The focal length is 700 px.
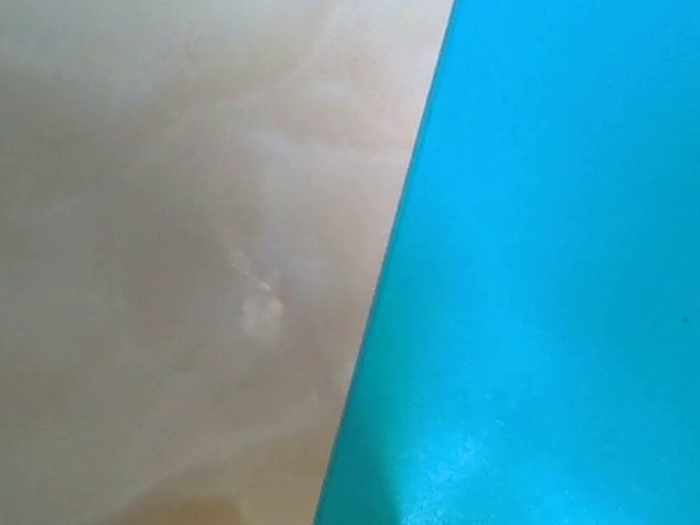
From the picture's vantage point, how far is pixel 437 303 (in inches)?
3.15

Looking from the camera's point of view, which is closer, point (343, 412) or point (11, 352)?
point (11, 352)

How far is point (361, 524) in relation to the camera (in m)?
0.084

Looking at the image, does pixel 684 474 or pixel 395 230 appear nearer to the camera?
pixel 395 230

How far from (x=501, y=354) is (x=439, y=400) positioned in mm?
10

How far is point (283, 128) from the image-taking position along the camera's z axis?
62 mm

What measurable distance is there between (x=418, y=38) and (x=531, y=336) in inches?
1.60

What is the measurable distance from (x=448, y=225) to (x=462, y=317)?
0.012 metres

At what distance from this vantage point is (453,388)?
0.085m

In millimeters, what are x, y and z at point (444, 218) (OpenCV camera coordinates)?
(10, -5, 77)

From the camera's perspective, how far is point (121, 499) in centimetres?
6.4

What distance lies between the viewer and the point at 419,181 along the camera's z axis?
0.073 meters

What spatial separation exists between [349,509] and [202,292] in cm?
3.6

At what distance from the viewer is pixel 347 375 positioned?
7.6cm

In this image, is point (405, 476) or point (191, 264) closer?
point (191, 264)

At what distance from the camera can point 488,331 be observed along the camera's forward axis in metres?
0.085

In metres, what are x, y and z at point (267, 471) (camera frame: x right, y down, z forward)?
(-0.009, 0.022, 0.073)
